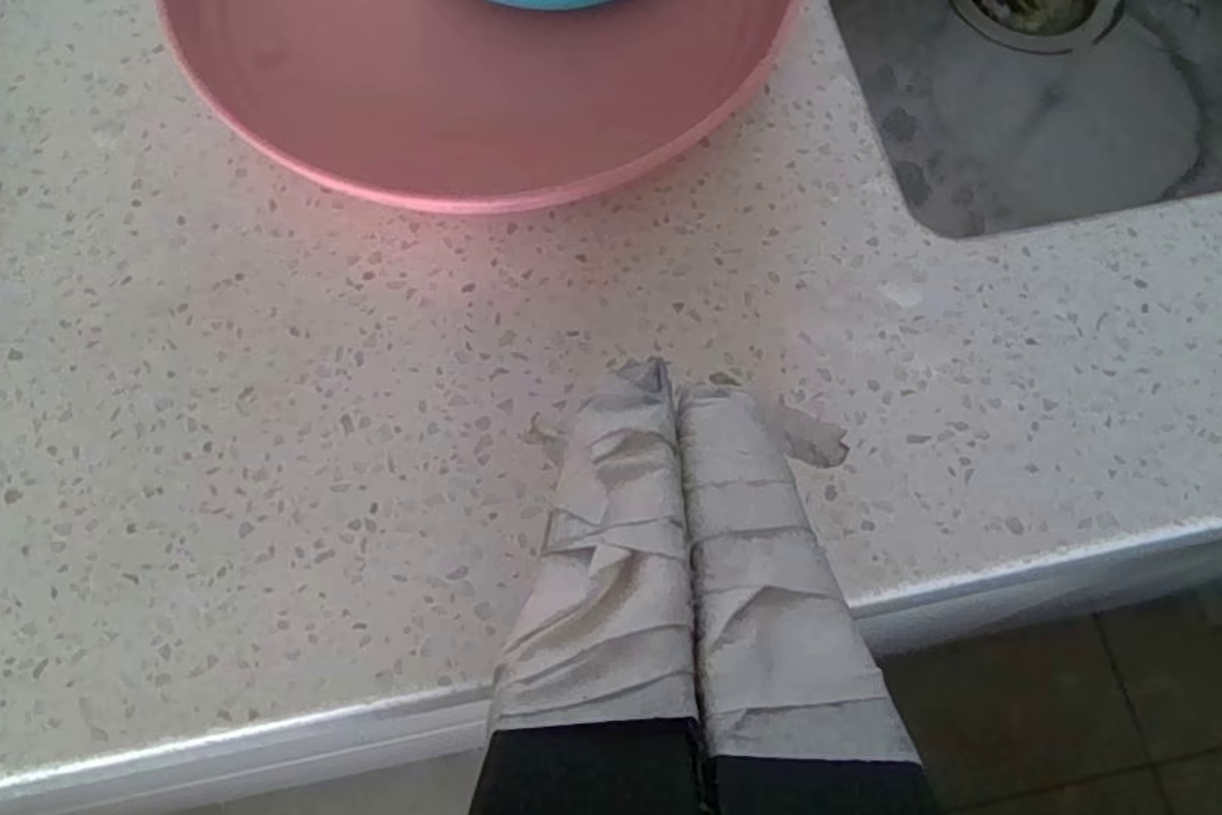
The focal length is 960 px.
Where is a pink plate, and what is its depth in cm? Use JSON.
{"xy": [453, 103], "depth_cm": 29.2}
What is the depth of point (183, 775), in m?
0.260
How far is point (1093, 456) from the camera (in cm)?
26.4
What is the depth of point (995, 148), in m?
0.298
